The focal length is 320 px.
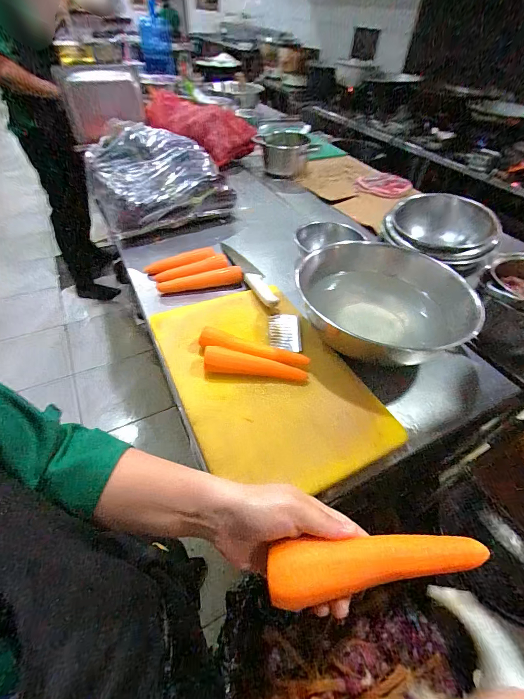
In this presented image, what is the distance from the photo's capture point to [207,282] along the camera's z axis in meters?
0.767

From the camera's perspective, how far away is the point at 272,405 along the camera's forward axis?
0.532 metres

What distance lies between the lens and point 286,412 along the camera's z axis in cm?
52.5

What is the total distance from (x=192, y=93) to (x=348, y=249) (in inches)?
62.35

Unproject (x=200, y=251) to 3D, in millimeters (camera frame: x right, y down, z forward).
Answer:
(-161, -259, 833)

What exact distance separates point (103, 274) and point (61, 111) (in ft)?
2.940

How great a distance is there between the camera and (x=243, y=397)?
538 millimetres

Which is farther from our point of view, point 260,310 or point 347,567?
point 260,310

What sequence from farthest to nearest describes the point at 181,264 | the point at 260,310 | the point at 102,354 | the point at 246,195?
the point at 102,354, the point at 246,195, the point at 181,264, the point at 260,310

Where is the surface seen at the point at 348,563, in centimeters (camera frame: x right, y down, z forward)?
(6.6, 16.3, 24.1)

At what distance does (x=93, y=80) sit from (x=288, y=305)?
1410mm

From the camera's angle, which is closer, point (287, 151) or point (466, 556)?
point (466, 556)

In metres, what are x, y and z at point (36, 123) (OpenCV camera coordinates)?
(-1.116, -1.116, 1.566)

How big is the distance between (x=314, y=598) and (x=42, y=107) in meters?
2.014

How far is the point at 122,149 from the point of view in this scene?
97.2cm

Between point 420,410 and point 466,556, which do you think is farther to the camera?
point 420,410

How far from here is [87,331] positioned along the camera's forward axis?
1942 mm

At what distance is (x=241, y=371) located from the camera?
0.568m

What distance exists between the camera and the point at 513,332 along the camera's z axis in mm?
637

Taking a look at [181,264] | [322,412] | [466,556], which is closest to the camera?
[466,556]

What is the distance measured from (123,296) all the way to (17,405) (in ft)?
5.741

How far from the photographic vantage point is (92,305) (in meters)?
2.004

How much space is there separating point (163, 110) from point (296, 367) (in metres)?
1.534
